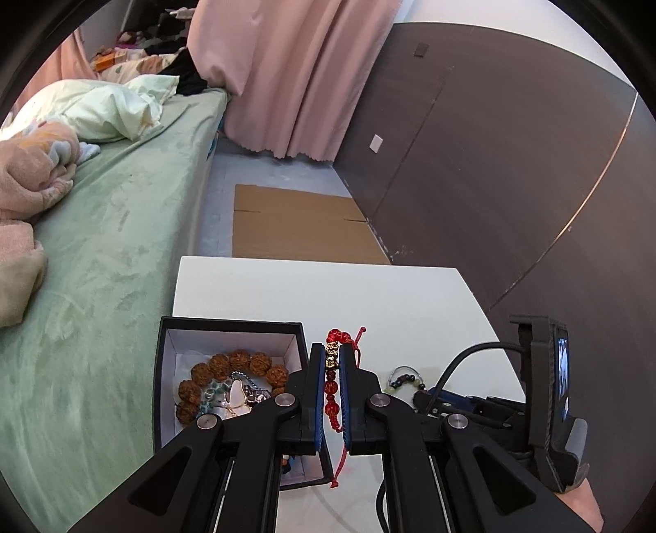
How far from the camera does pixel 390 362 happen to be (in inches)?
10.03

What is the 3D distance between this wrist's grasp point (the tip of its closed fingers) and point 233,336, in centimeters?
8.2

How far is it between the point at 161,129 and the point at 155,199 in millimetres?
344

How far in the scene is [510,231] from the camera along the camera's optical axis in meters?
0.593

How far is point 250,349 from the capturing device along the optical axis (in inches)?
7.30

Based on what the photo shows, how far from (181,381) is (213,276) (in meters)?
0.118

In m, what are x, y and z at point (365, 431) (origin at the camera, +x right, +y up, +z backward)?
(0.011, -0.044, -0.067)

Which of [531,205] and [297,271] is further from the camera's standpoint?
[531,205]

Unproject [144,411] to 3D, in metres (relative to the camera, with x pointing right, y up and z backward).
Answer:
(-0.149, -0.102, -0.143)

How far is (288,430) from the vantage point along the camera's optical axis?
6.7 centimetres

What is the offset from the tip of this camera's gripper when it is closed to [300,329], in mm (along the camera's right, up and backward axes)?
(-21, 3, -47)

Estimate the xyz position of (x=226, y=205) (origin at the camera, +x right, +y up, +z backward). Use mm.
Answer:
(-466, 357, -1025)

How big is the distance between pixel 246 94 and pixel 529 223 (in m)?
1.441

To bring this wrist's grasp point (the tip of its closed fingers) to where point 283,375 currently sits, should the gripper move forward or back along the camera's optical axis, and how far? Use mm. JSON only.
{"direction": "forward", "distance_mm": 48}

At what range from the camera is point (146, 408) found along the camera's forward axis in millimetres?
146

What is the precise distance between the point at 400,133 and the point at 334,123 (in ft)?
1.665

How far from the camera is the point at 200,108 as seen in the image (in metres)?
0.638

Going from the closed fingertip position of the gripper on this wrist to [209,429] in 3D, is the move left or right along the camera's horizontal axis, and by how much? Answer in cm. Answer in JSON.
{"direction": "left", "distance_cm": 3.6}

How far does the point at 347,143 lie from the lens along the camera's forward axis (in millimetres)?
1461

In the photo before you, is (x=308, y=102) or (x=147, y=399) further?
(x=308, y=102)

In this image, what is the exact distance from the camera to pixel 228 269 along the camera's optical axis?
261 millimetres

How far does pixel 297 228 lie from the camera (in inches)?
42.24

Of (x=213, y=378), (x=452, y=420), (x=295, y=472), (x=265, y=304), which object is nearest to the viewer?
(x=452, y=420)

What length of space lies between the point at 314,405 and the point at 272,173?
147.6cm

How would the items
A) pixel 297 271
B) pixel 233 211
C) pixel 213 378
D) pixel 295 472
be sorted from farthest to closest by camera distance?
pixel 233 211, pixel 297 271, pixel 213 378, pixel 295 472

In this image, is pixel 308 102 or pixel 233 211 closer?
pixel 233 211

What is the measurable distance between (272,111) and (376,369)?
1.481 m
